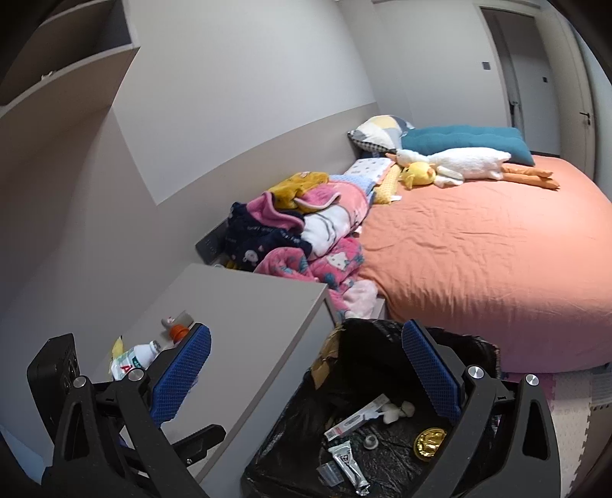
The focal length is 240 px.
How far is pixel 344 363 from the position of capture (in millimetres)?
473

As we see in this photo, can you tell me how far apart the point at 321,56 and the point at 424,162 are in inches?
42.14

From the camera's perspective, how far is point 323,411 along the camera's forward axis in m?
0.425

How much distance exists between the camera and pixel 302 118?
1123mm

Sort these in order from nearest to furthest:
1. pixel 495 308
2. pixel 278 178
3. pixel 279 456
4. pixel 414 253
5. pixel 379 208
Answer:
1. pixel 279 456
2. pixel 495 308
3. pixel 414 253
4. pixel 278 178
5. pixel 379 208

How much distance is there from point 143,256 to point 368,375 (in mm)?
681

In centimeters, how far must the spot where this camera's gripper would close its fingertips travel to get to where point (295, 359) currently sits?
26.3

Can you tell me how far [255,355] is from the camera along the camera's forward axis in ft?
1.112

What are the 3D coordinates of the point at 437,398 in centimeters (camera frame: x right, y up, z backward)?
(5.1, -5.5, -6.9)

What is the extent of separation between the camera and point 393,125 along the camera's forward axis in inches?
61.75

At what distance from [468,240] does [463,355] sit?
0.617m

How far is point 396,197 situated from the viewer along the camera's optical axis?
3.861 ft

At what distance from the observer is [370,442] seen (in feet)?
1.263

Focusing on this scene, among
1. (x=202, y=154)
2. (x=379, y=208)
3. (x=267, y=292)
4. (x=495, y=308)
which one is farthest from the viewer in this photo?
(x=379, y=208)

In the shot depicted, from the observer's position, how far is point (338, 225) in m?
0.854

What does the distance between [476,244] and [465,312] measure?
28.6cm

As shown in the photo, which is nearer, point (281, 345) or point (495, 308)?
point (281, 345)

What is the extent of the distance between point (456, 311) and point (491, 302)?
0.411 ft

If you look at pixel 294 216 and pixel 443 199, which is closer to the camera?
pixel 294 216

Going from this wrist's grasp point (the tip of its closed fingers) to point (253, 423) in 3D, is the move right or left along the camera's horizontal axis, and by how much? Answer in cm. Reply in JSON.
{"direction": "left", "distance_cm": 7.9}

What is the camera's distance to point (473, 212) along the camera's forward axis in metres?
0.864

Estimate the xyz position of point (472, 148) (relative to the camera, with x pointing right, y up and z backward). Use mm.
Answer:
(1025, 675, -1069)

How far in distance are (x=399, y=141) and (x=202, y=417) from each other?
1890mm

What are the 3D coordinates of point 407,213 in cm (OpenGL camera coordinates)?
(47.9, 20.9, -103.0)

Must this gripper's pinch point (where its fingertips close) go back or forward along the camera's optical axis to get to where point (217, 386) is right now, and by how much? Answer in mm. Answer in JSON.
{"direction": "forward", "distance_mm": 177}

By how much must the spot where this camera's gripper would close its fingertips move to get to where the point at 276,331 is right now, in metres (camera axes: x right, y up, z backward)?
(-0.050, -0.083, -0.239)

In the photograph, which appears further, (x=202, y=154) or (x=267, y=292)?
(x=202, y=154)
